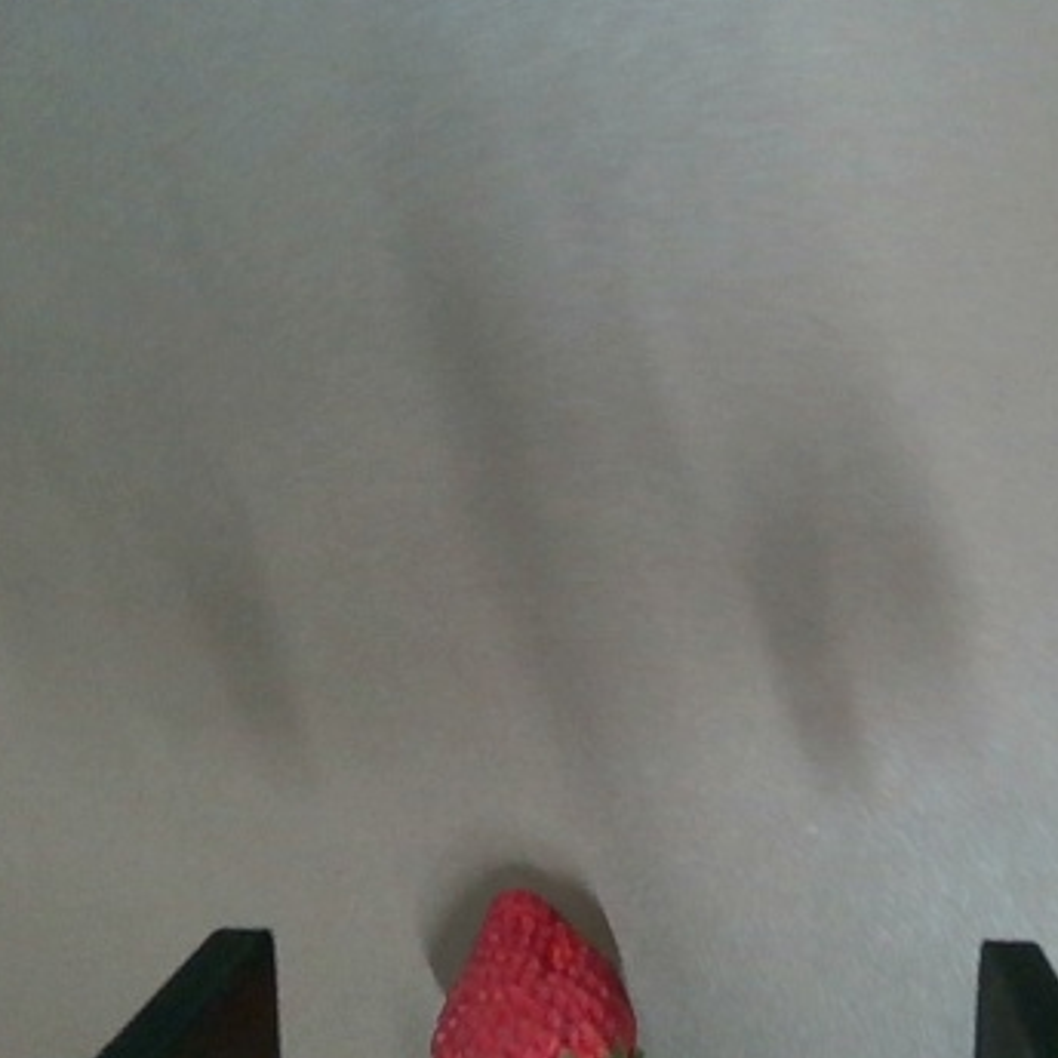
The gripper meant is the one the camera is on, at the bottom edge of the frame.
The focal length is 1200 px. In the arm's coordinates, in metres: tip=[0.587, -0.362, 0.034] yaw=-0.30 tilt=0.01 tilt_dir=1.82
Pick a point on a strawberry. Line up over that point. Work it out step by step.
Strawberry: pixel (533, 1050)
Going straight down, the gripper lands at: (645, 911)
Error right in the picture: about -0.016 m
Error up in the picture: about -0.012 m
Picture right, in the arm's axes = (cos(yaw), sin(yaw)) = (cos(-0.30), sin(-0.30)) = (0.955, -0.296)
Picture up, in the arm's axes = (-sin(yaw), cos(yaw)) = (0.296, 0.955)
Move = error right * picture right + error up * picture up = -0.016 * (0.955, -0.296) + (-0.012) * (0.296, 0.955) = (-0.019, -0.007) m
Goal = tip + move = (0.587, -0.362) + (-0.019, -0.007) = (0.568, -0.369) m
Length of the move = sqrt((-0.019)^2 + (-0.007)^2) = 0.02025 m
Already lined up (within 0.02 m)? 0.02025 >= 0.02, so no
